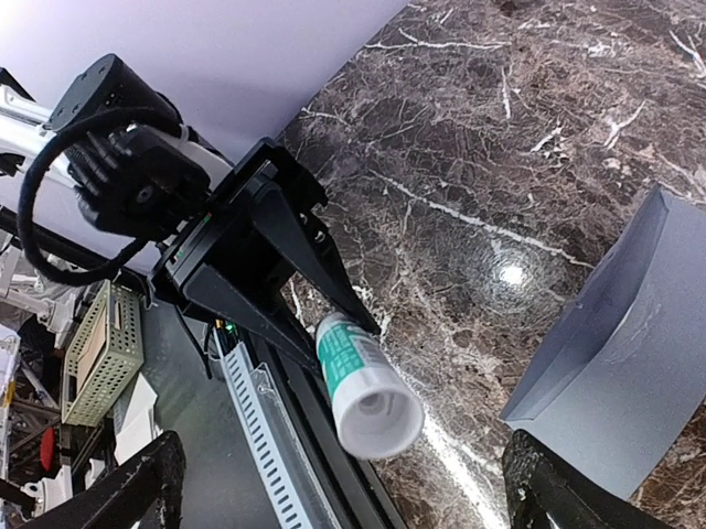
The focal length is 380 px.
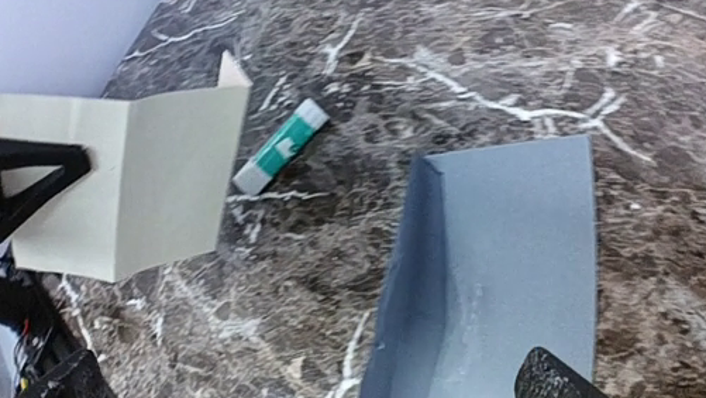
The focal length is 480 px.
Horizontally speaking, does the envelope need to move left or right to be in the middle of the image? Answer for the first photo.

left

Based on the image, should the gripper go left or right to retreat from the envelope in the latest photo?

right

